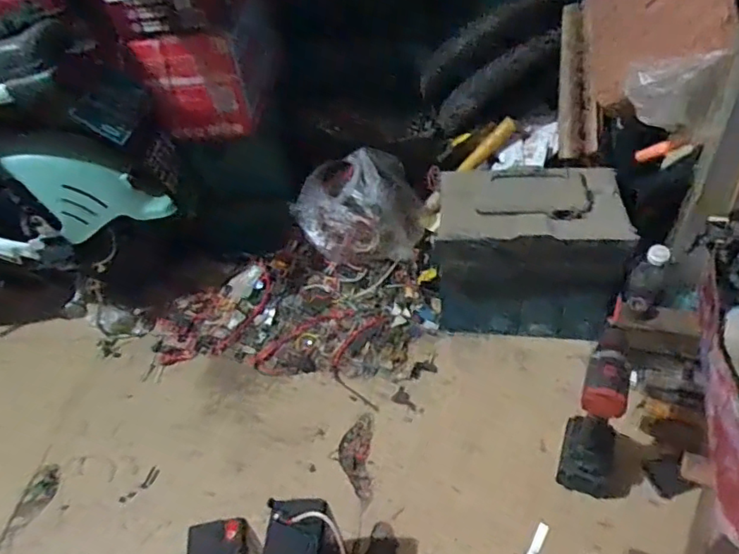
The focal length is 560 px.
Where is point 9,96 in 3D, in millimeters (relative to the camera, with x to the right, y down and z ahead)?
(-568, -285, 887)

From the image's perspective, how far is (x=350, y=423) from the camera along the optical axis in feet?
3.312

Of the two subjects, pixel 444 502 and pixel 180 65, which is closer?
pixel 444 502

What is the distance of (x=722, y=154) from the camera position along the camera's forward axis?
2.662ft

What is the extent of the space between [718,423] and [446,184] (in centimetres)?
59.6

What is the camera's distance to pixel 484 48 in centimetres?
118.1

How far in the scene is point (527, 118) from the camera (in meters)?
1.206

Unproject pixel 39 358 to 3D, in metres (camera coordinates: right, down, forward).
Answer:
(-0.669, 0.165, 1.139)

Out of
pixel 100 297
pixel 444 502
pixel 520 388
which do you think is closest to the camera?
pixel 444 502

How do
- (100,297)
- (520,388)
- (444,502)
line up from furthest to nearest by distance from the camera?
(100,297), (520,388), (444,502)

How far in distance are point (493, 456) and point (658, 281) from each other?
0.401 meters

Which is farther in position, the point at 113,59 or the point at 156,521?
the point at 113,59

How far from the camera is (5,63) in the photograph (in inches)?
33.28

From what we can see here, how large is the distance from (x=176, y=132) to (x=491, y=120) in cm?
65.5

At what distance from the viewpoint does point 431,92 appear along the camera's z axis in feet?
4.062

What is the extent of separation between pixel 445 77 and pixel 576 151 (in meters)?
0.338

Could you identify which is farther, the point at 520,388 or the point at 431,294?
the point at 431,294

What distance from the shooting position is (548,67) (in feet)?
3.823

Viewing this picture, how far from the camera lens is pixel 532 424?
0.969 metres

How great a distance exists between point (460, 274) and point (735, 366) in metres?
0.542

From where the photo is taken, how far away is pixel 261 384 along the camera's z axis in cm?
109.6

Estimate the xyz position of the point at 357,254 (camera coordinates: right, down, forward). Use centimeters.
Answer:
(-2.7, -4.8, 122.4)

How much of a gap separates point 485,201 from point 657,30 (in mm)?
367
